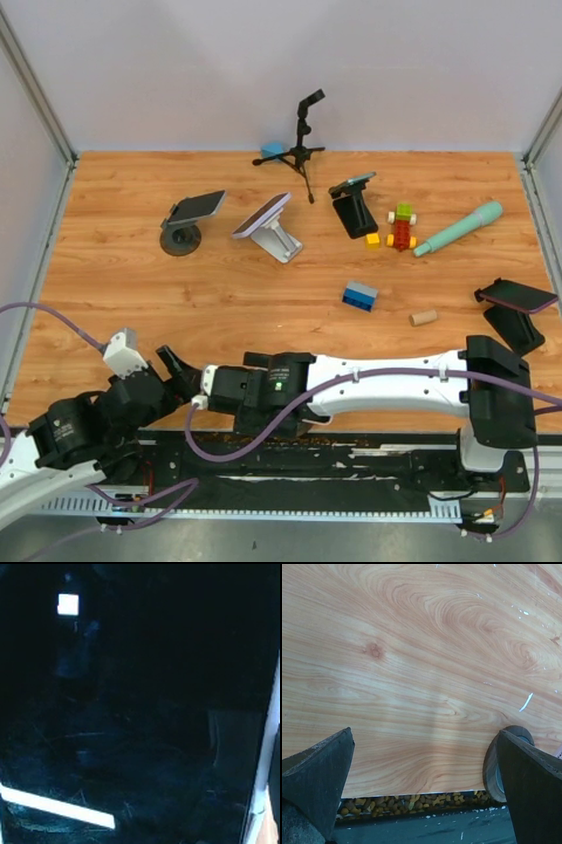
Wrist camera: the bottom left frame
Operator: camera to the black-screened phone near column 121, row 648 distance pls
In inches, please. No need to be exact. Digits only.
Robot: 5
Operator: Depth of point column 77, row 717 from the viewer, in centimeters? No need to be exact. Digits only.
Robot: 14
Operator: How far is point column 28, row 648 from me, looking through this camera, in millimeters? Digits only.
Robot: 128
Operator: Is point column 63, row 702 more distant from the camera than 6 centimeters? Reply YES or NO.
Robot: YES
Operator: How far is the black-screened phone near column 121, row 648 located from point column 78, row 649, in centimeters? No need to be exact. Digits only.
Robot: 1
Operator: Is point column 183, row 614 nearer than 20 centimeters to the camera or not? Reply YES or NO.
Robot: YES
